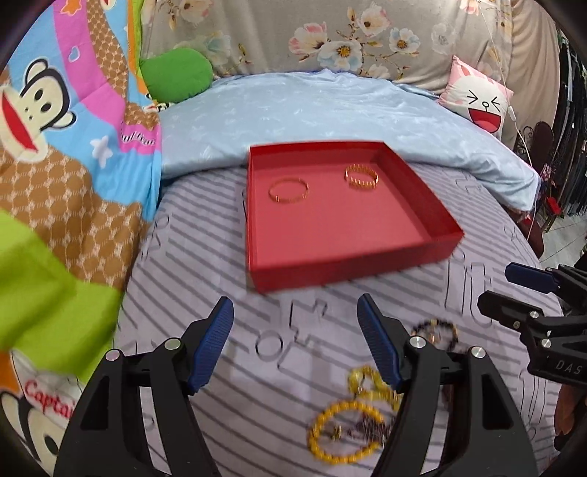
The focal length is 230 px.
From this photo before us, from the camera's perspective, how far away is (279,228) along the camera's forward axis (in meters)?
0.28

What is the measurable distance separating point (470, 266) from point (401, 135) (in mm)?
331

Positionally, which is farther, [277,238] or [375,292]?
[277,238]

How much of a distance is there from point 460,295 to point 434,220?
10.5cm

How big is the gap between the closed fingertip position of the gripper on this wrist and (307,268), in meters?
0.07

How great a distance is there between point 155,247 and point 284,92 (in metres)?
0.67

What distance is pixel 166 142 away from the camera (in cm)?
39.8

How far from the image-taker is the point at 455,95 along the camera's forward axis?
0.71 m

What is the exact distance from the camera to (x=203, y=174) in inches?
14.76

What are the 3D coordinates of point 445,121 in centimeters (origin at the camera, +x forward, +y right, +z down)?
(59.2, 54.5, -41.9)

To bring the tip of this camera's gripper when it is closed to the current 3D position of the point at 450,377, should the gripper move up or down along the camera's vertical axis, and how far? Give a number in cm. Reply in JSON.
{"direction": "down", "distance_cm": 1.7}

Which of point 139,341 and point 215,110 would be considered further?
point 215,110

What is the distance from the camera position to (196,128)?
43.6cm

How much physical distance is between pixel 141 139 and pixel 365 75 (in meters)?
1.07

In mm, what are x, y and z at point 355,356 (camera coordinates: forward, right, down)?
(179, 56, 106)

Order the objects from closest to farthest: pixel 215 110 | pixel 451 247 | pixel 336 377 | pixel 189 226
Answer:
pixel 336 377
pixel 451 247
pixel 189 226
pixel 215 110

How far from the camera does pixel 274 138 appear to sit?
39.0 centimetres

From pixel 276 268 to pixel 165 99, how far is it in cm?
85.1

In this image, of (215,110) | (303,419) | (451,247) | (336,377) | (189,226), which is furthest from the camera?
(215,110)

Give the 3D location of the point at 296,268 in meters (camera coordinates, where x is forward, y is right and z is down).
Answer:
(0.194, 0.002, 0.026)

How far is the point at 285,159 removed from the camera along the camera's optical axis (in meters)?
0.37

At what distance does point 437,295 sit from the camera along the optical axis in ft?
0.70

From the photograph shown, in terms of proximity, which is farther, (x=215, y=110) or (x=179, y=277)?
(x=215, y=110)

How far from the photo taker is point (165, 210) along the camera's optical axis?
310 millimetres

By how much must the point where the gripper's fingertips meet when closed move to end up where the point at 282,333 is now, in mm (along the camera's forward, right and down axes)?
(66, -10, 53)

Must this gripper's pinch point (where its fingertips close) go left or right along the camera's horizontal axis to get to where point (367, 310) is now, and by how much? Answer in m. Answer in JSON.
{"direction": "right", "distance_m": 0.035}

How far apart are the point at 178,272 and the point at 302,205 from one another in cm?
18.7
